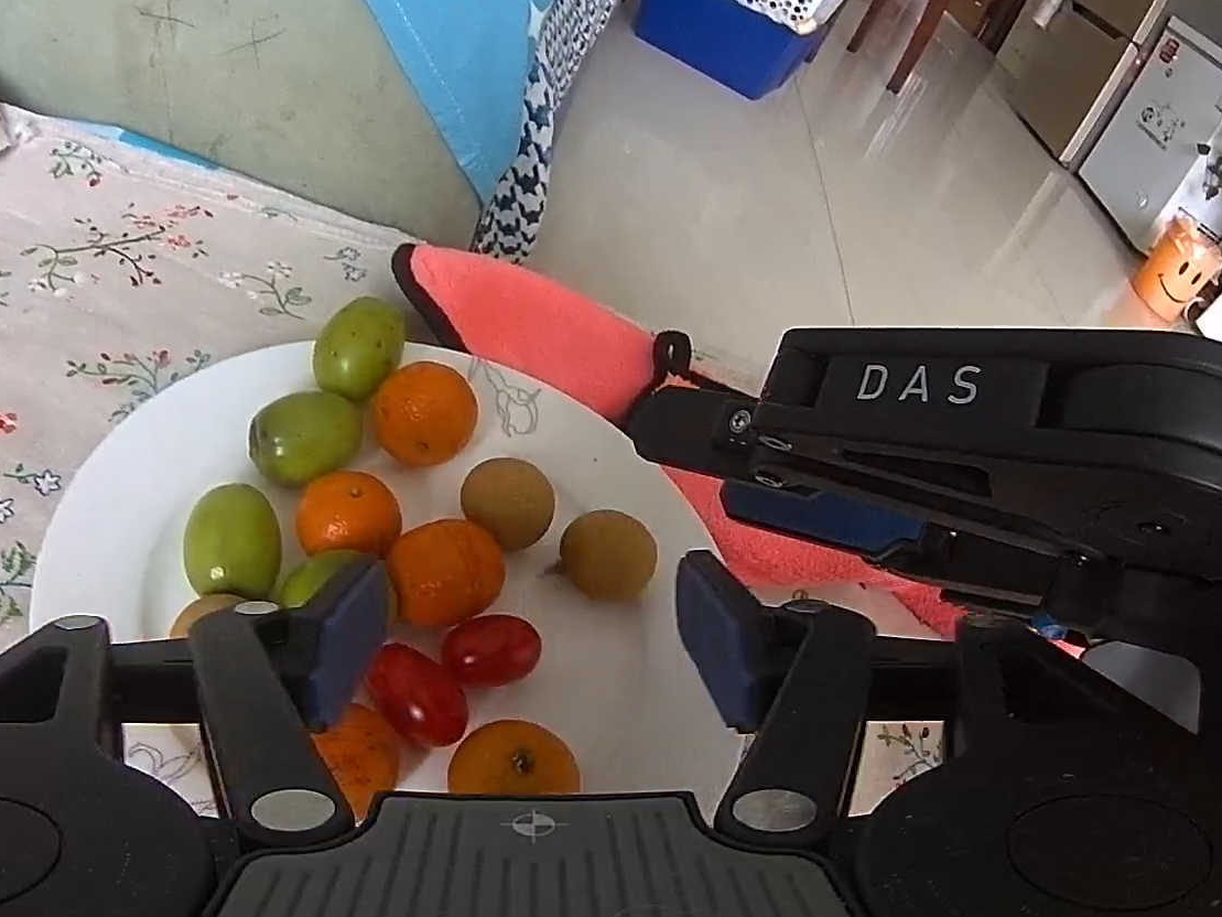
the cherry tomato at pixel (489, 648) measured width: 27 mm
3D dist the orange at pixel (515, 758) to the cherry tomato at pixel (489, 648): 37 mm
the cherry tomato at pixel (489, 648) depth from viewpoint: 208 mm
